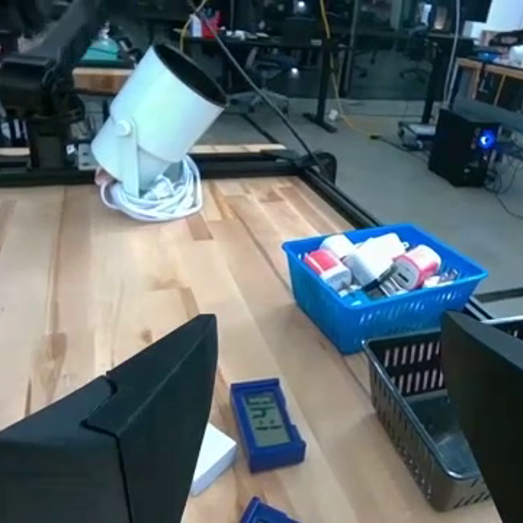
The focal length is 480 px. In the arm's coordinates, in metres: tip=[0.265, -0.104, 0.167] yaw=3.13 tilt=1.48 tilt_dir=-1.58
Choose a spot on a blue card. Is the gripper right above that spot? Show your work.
Blue card: at (263, 424)
Where the gripper would land: below the picture
Error right in the picture ~ -0.022 m
Error up in the picture ~ 0.138 m
Picture right, in the arm's axes = (cos(yaw), sin(yaw)) = (cos(3.13), sin(3.13)) = (-1.000, 0.012)
Picture up, in the arm's axes = (-sin(yaw), cos(yaw)) = (-0.012, -1.000)
Move = error right * picture right + error up * picture up = -0.022 * (-1.000, 0.012) + 0.138 * (-0.012, -1.000) = (0.020, -0.138) m
Target = tip + move = (0.265, -0.104) + (0.020, -0.138) = (0.285, -0.242) m
Distance to move = sqrt(0.020**2 + (-0.138)**2) = 0.139 m
Lined up (within 0.02 m)? 0.139 >= 0.02, so no
